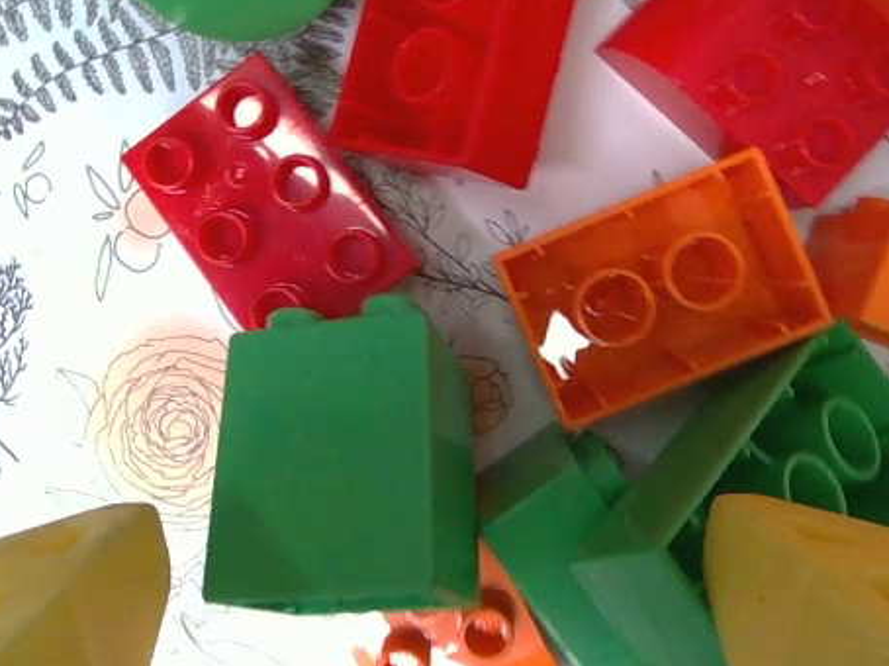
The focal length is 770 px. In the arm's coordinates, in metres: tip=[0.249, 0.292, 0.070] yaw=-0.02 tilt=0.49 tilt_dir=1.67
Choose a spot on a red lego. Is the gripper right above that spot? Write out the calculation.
Red lego: at (453, 67)
Going straight down, the gripper lands at: (437, 527)
Error right in the image: about 0.002 m
Error up in the image: about 0.065 m
Image right, in the arm's axes = (cos(yaw), sin(yaw)) = (cos(-0.02), sin(-0.02)) = (1.000, -0.020)
Image up, in the arm's axes = (-sin(yaw), cos(yaw)) = (0.020, 1.000)
Move = error right * image right + error up * image up = 0.002 * (1.000, -0.020) + 0.065 * (0.020, 1.000) = (0.003, 0.065) m
New position = tip + move = (0.249, 0.292) + (0.003, 0.065) = (0.252, 0.357) m
Length of the move = sqrt(0.003^2 + 0.065^2) = 0.065 m
Lined up (within 0.02 m)? 0.065 >= 0.02, so no
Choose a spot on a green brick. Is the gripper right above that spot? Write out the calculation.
Green brick: at (345, 510)
Going straight down, the gripper lands at: (437, 527)
Error right in the image: about -0.012 m
Error up in the image: about 0.002 m
Image right, in the arm's axes = (cos(yaw), sin(yaw)) = (cos(-0.02), sin(-0.02)) = (1.000, -0.020)
Image up, in the arm's axes = (-sin(yaw), cos(yaw)) = (0.020, 1.000)
Move = error right * image right + error up * image up = -0.012 * (1.000, -0.020) + 0.002 * (0.020, 1.000) = (-0.012, 0.002) m
New position = tip + move = (0.249, 0.292) + (-0.012, 0.002) = (0.237, 0.294) m
Length of the move = sqrt((-0.012)^2 + 0.002^2) = 0.012 m
Lined up (within 0.02 m)? 0.012 < 0.02, so yes
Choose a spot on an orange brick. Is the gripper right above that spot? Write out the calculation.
Orange brick: at (688, 279)
Going straight down, the gripper lands at: (437, 527)
Error right in the image: about 0.041 m
Error up in the image: about 0.031 m
Image right, in the arm's axes = (cos(yaw), sin(yaw)) = (cos(-0.02), sin(-0.02)) = (1.000, -0.020)
Image up, in the arm's axes = (-sin(yaw), cos(yaw)) = (0.020, 1.000)
Move = error right * image right + error up * image up = 0.041 * (1.000, -0.020) + 0.031 * (0.020, 1.000) = (0.042, 0.030) m
New position = tip + move = (0.249, 0.292) + (0.042, 0.030) = (0.291, 0.322) m
Length of the move = sqrt(0.042^2 + 0.030^2) = 0.052 m
Lined up (within 0.02 m)? 0.052 >= 0.02, so no
